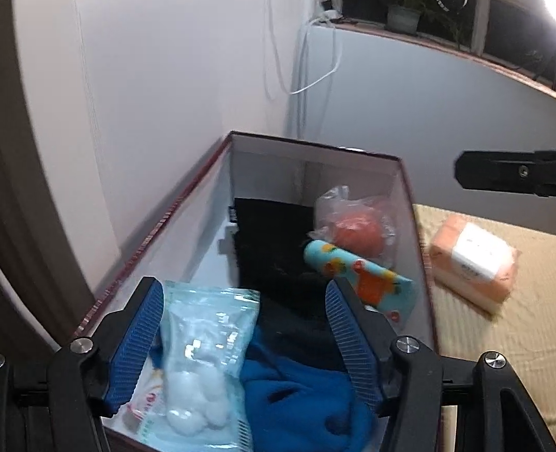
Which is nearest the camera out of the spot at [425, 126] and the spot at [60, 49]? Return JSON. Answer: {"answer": "spot at [60, 49]"}
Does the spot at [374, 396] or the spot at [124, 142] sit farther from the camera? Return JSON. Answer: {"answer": "spot at [124, 142]"}
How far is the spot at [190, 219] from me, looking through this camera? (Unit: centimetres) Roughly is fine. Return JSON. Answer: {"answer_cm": 27}
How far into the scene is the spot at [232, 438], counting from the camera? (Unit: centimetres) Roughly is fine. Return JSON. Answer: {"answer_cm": 17}
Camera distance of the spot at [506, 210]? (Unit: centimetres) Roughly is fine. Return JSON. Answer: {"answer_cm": 73}
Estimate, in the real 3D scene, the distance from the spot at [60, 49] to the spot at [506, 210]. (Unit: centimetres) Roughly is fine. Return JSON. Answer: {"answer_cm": 97}
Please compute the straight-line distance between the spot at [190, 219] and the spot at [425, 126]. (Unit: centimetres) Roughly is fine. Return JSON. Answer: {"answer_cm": 63}
